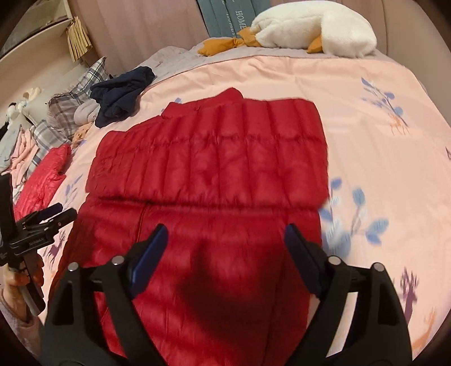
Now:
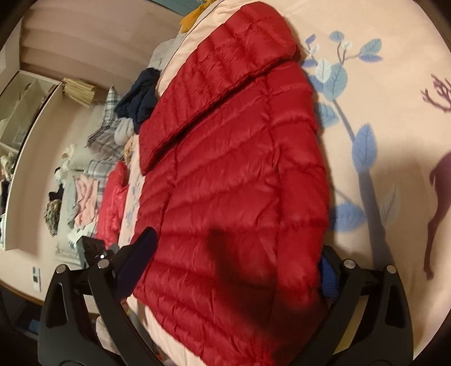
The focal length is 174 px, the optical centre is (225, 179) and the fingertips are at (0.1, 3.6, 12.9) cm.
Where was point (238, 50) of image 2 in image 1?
[272, 160]
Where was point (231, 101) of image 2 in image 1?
[238, 214]
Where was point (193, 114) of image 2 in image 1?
[187, 200]
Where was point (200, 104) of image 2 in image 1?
[202, 196]
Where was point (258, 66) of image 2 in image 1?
[289, 204]
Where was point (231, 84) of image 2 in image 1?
[251, 203]
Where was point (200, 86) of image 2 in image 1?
[209, 169]
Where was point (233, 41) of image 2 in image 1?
[271, 142]
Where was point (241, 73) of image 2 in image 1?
[267, 197]
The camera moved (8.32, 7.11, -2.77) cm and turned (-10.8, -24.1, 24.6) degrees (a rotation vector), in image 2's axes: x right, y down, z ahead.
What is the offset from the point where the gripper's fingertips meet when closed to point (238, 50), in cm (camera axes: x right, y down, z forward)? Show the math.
Same point in image 1: (272, 160)
Lens distortion: large, but it mostly cancels out here
Without the rotation = (272, 160) rotated by (10.8, 24.1, -24.6) degrees = (344, 75)
Disparity in x = 344 − 238 = 106 px
Pixels from centre = 344 − 225 = 119 px
Depth = (focal length × move right − pixels from centre × move ahead) ÷ disparity = (174 × 8.32 − 119 × (-2.77)) ÷ 106 = (1447.68 − (-329.63)) ÷ 106 = 1777.31 ÷ 106 = 16.8 cm
Right of the camera ≈ 1.6 cm
Down from the camera ≈ -15.6 cm
From the fingertips = (right, down, depth) − fingertips = (1.6, -15.6, 16.8) − (0.1, 3.6, 12.9) = (1.5, -19.2, 3.9) cm
Is that point where the fingertips would close? no
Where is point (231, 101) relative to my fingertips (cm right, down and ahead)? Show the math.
Same point in image 1: (238, 214)
Lens distortion: small
Without the rotation = (238, 214) rotated by (10.8, 24.1, -24.6) degrees = (324, 157)
Disparity in x = 324 − 231 = 93 px
Pixels from centre = 324 − 225 = 99 px
Depth = (focal length × move right − pixels from centre × move ahead) ÷ disparity = (174 × 8.32 − 99 × (-2.77)) ÷ 93 = (1447.68 − (-274.23)) ÷ 93 = 1721.91 ÷ 93 = 18.5 cm
Right of the camera ≈ 0.6 cm
Down from the camera ≈ -8.9 cm
From the fingertips = (right, down, depth) − fingertips = (0.6, -8.9, 18.5) − (0.1, 3.6, 12.9) = (0.5, -12.5, 5.6) cm
Is that point where the fingertips would close? no
